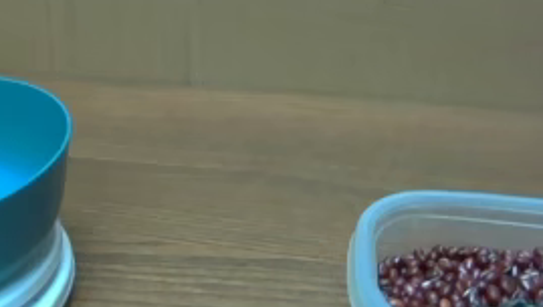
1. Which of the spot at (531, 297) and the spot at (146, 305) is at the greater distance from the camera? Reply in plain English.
The spot at (146, 305).
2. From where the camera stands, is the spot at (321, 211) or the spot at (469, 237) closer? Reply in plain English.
That's the spot at (469, 237).
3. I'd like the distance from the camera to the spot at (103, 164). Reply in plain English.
50.7 centimetres, roughly.
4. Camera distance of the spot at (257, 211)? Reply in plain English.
Its depth is about 46.2 centimetres.
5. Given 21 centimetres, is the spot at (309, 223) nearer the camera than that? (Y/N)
N
